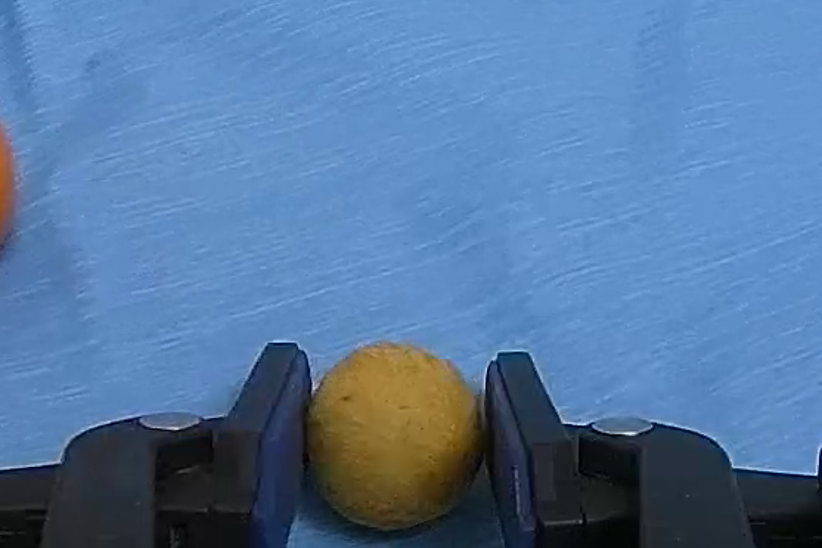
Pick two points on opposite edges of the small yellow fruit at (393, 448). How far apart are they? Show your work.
Physical size ≈ 2.4 cm
Edge pixels: (393, 343), (393, 533)
Size in pixels = 533 - 343 = 190 px
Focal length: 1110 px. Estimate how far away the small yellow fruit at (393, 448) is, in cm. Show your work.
Distance = focal length * physical size / size in pixels = 1110 * 2.4 / 190 = 14.0 cm
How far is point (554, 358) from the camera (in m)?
0.175
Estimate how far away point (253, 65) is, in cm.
23.3
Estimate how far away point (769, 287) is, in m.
0.189
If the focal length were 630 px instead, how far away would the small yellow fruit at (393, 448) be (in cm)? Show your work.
Distance = focal length * physical size / size in pixels = 630 * 2.4 / 190 = 8.0 cm
